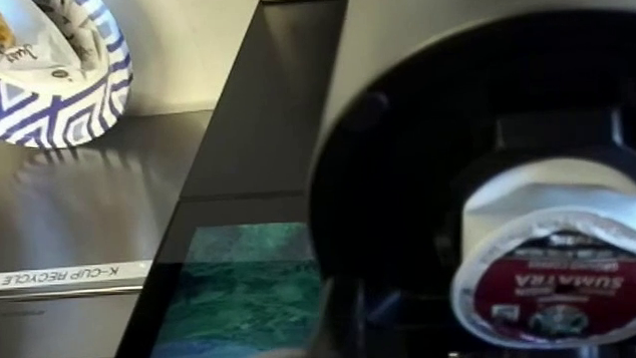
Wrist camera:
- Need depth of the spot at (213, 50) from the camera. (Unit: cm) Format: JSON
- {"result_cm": 51.1}
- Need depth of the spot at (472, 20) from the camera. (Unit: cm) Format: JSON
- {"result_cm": 14.2}
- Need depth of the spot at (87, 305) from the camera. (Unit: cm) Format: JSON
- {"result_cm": 41.1}
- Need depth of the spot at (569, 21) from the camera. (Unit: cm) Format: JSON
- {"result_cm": 13.7}
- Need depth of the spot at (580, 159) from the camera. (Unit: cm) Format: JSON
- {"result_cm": 15.3}
